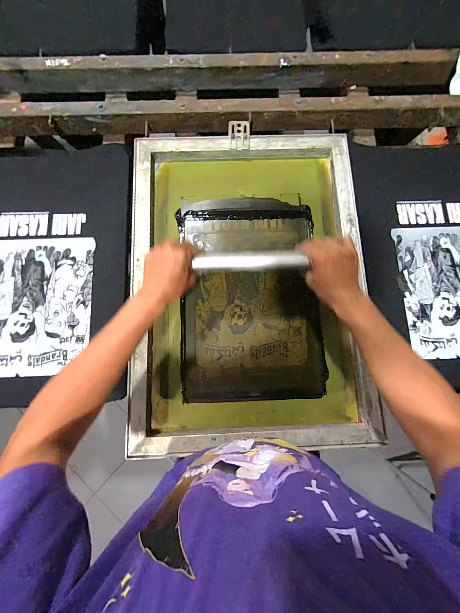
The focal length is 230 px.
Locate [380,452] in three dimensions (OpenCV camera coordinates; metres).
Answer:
(0.891, 0.866, 1.377)

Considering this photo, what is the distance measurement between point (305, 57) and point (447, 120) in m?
0.41

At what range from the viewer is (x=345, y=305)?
0.38 meters

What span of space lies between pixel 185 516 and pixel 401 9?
142.5 cm

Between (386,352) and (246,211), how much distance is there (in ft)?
1.40

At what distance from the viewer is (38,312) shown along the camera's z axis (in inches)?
20.79

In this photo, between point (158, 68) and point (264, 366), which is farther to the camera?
point (158, 68)

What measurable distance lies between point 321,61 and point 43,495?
996mm

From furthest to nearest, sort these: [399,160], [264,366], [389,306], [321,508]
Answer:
[399,160], [389,306], [264,366], [321,508]

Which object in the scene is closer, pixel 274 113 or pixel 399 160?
pixel 274 113

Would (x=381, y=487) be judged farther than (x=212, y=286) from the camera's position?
Yes

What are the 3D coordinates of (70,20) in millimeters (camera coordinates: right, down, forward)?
(-479, -859, 698)

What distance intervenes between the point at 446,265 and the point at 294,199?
39.6cm

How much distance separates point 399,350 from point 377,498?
154.9 centimetres

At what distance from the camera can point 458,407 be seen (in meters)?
0.30

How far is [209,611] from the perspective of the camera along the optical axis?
146 millimetres

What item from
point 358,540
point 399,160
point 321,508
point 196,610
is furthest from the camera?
point 399,160

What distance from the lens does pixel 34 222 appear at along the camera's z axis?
56.9cm

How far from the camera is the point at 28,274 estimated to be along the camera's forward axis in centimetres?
53.9

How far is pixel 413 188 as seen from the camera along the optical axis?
2.397 ft

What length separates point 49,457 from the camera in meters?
0.26

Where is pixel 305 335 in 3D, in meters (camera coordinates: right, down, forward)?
(0.171, 0.066, 0.524)

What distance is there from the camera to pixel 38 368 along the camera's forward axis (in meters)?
0.51
